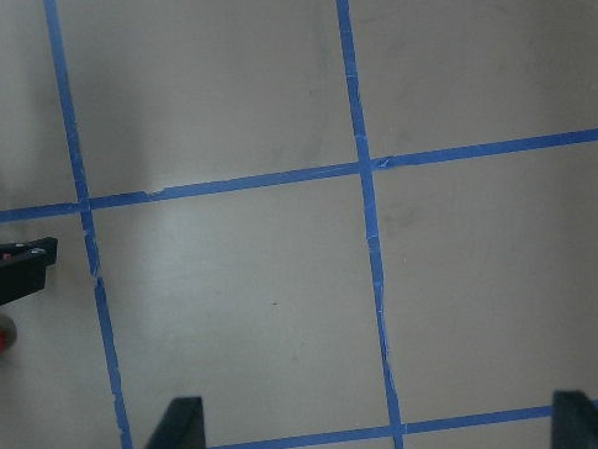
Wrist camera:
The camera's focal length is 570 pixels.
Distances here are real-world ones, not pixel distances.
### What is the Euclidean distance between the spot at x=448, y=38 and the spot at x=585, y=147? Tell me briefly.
Around 0.148 metres, point to point.

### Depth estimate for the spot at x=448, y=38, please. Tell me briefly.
0.463 metres or so.

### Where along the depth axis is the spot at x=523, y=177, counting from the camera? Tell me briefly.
Looks like 0.477 metres.

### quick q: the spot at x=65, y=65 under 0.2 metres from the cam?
no

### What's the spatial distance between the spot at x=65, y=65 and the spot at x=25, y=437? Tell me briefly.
About 0.334 metres.

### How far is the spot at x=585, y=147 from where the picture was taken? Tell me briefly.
I'd estimate 0.469 metres.

